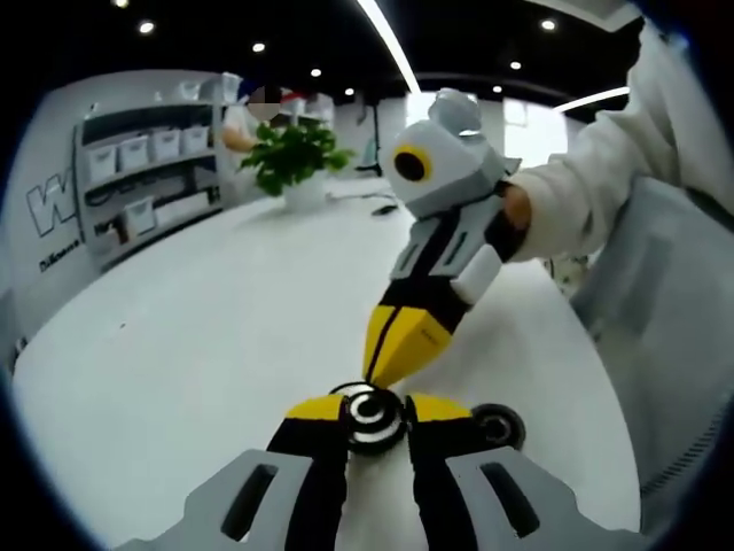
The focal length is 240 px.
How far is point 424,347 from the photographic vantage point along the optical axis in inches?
4.74

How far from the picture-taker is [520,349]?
0.180m

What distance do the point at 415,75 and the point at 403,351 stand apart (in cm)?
528.1

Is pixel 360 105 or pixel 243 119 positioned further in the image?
pixel 360 105

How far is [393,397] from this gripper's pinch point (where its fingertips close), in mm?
19

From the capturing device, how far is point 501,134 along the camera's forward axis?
157.43 inches

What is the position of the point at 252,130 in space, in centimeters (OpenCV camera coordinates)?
(-71.0, -88.3, 110.6)

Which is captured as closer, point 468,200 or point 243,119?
point 468,200

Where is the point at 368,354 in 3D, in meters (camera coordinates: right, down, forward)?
(-0.003, 0.042, 0.135)

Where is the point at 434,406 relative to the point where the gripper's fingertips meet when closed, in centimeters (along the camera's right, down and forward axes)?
(2.2, -0.6, -2.5)

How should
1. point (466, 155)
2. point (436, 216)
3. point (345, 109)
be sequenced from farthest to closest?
point (345, 109), point (436, 216), point (466, 155)

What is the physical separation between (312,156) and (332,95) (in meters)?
5.108

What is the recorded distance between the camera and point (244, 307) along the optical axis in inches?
10.21

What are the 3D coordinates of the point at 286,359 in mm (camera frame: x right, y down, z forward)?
(-73, 66, 187)

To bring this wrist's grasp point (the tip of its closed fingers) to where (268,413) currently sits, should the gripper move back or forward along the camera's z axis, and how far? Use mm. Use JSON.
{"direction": "forward", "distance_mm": 24}

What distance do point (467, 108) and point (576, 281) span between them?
232.2 cm

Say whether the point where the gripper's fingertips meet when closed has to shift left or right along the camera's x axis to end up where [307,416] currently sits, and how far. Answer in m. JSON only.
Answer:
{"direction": "left", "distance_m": 0.030}

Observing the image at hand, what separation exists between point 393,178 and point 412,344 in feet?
0.383

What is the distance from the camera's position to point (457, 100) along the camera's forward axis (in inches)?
4.68

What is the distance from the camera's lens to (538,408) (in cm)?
12.6

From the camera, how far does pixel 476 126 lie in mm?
129

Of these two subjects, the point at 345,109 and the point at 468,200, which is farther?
the point at 345,109

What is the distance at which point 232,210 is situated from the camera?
0.996m

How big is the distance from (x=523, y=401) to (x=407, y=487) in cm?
10.0

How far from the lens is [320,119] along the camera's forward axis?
140.62 inches

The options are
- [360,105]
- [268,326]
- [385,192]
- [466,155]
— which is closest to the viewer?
[466,155]

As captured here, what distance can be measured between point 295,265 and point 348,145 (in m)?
5.258
